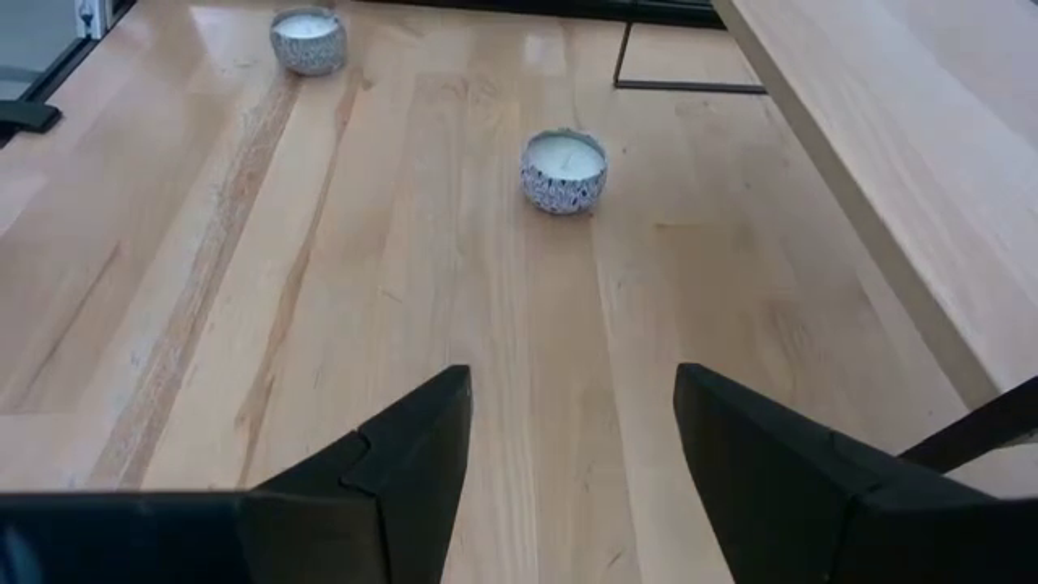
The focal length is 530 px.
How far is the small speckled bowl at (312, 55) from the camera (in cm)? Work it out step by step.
Physical size ≈ 5.9 cm
Edges: (271, 41), (344, 41)
Apparent size = 344 - 271 = 73 px
Depth = focal length × physical size / apparent size = 530 × 5.9 / 73 = 42.8 cm
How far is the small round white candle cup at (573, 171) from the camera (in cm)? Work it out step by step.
Physical size ≈ 5.8 cm
Edges: (521, 171), (605, 171)
Apparent size = 605 - 521 = 84 px
Depth = focal length × physical size / apparent size = 530 × 5.8 / 84 = 36.6 cm
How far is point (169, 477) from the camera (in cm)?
24.7
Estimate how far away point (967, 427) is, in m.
0.15
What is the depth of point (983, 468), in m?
0.29
